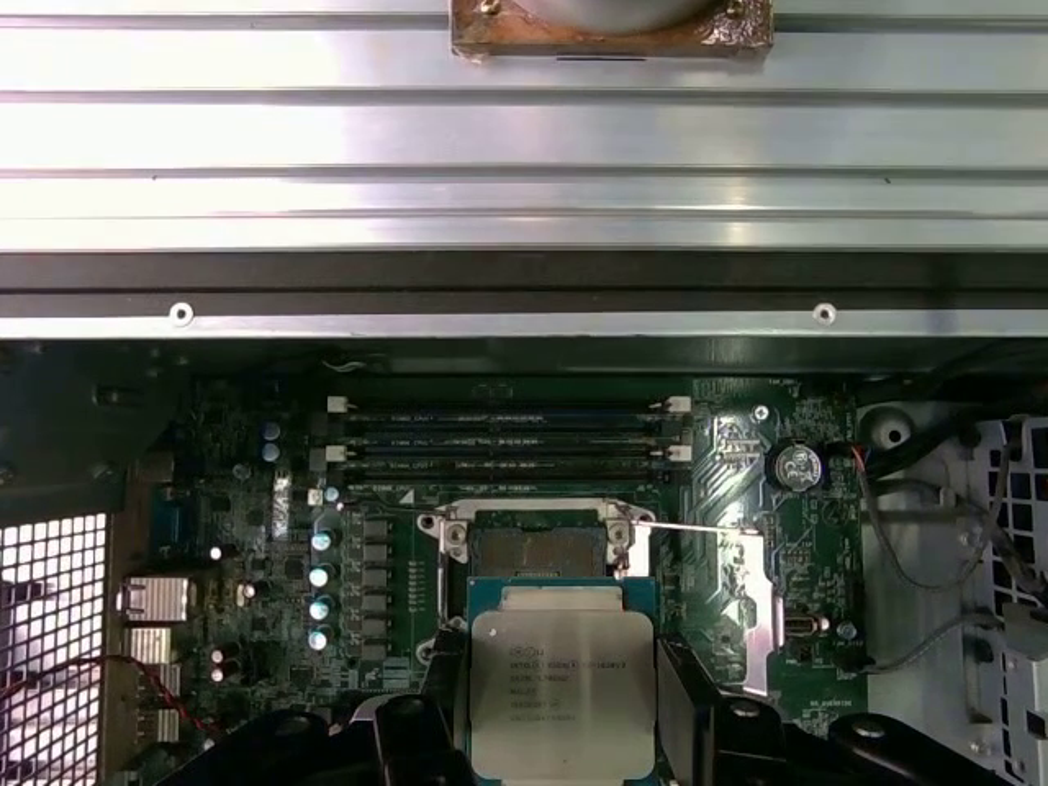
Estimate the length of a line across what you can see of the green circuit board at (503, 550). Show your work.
Physical span ≈ 30.3 cm
Edge pixels: (153, 549), (858, 553)
Span in pixels = √((858 − 153)² + (553 − 549)²) = 705 px
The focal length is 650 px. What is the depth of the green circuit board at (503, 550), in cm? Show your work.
Depth = focal length × physical span / span in pixels = 650 × 30.3 / 705 = 27.9 cm
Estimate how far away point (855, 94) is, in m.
0.319
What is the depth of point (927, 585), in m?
0.295
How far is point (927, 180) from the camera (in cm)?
31.5
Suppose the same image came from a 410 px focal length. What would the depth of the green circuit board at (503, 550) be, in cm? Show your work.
Depth = focal length × physical span / span in pixels = 410 × 30.3 / 705 = 17.6 cm
